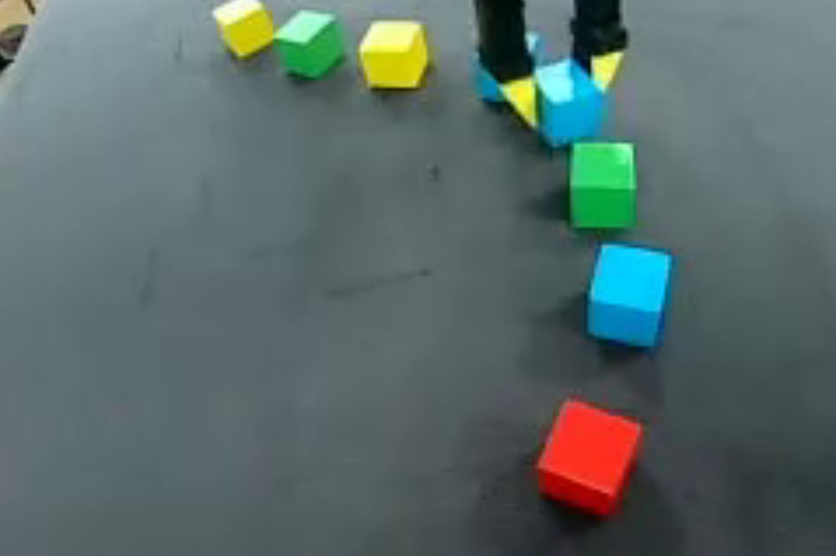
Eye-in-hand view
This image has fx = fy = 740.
[request] To slide the blue cube seen at (631, 281) away from the centre of the photo, which side of it should I push, left or right?
[reply] left
[request] Treated as a south-up map, would the green cube seen at (599, 159) lie to the south of the small red cube seen at (589, 445)?
[reply] yes
[request] If the robot kept only the right half of the image, would the green cube seen at (599, 159) still be visible?
[reply] yes
[request] In a top-to-bottom list of what's in the photo, would the green cube seen at (599, 159) be placed ahead of the small red cube seen at (589, 445)?
[reply] yes
